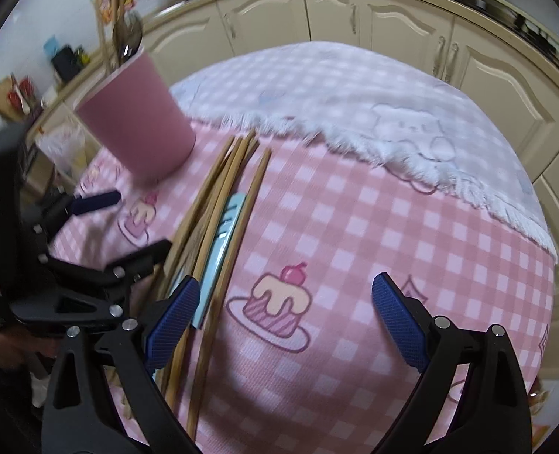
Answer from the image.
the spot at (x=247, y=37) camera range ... 81.8 centimeters
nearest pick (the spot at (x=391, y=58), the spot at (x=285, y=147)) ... the spot at (x=285, y=147)
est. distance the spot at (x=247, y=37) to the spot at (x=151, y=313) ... 120.9 centimeters
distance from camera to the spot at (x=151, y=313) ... 7.8 centimeters
